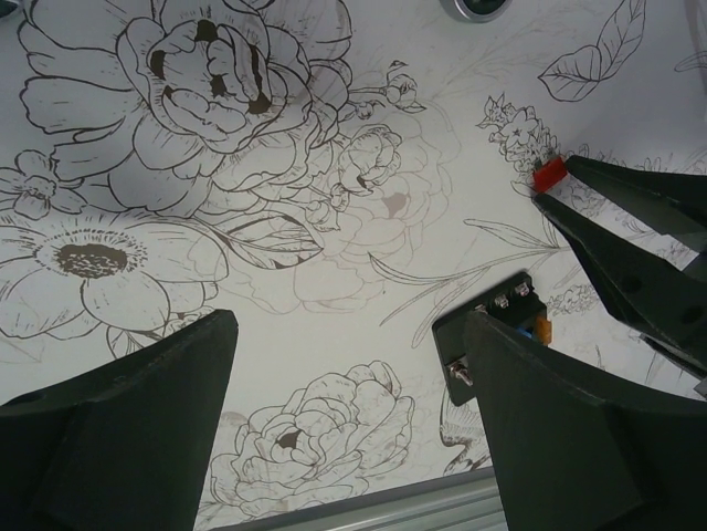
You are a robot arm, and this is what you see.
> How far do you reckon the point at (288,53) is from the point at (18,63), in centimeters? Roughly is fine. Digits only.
8
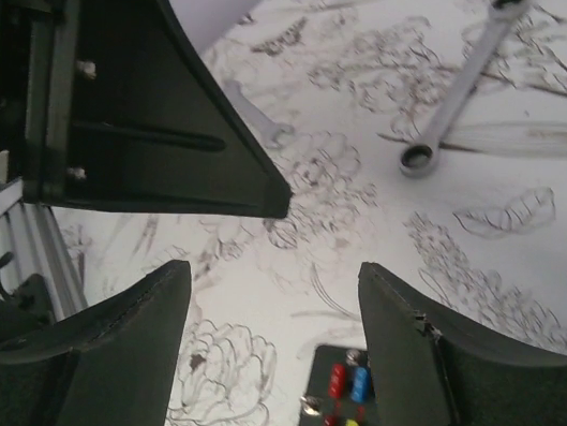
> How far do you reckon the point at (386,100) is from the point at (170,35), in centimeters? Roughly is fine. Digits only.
33
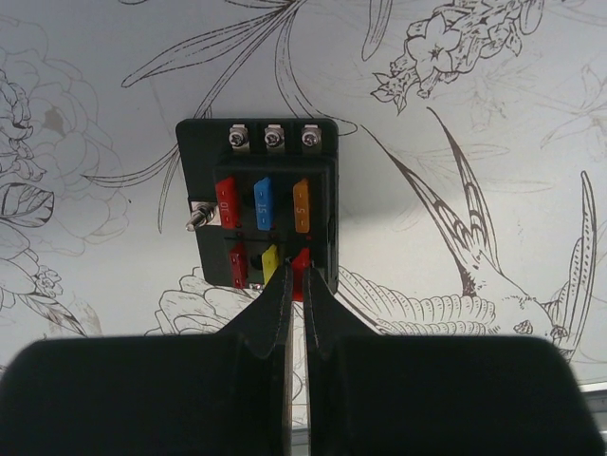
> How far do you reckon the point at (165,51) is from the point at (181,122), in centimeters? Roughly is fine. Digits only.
3
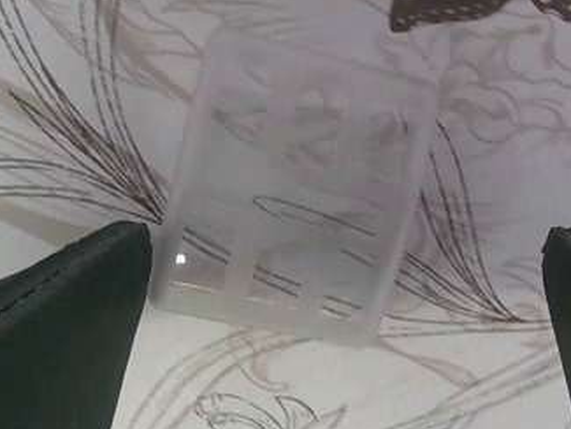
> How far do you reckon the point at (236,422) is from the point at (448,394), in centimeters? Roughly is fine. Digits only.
5
